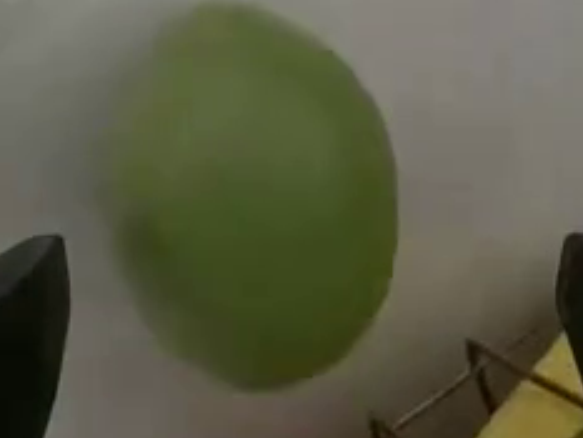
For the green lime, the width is 5.1 cm.
